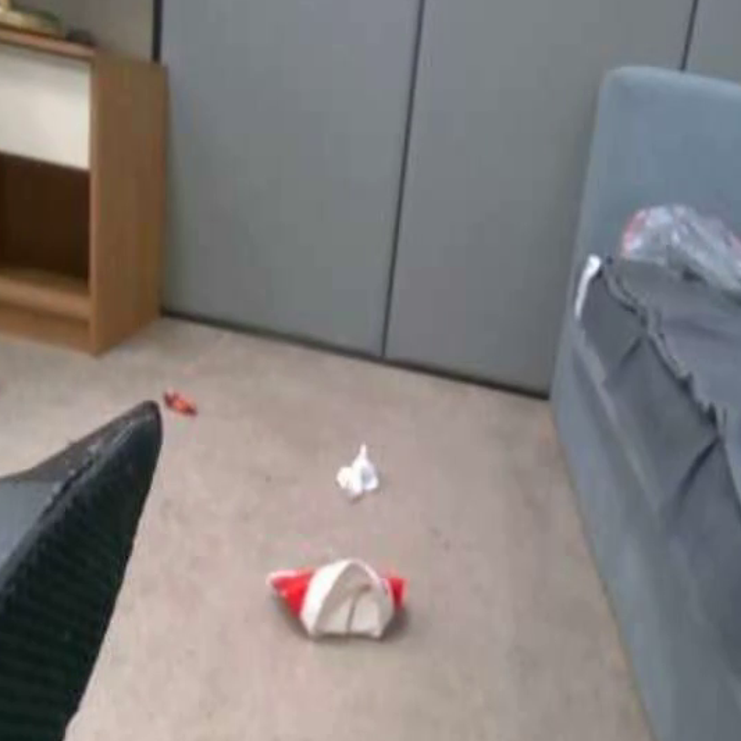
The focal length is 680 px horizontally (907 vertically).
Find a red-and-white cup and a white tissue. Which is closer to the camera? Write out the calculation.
Red-and-white cup: at (339, 598), depth ≈ 73.5 cm
White tissue: at (357, 476), depth ≈ 103.9 cm
Comparison: 73.5 < 103.9
Closer: red-and-white cup
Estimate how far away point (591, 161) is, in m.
1.354
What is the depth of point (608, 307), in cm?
95.3
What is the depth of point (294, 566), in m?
0.836
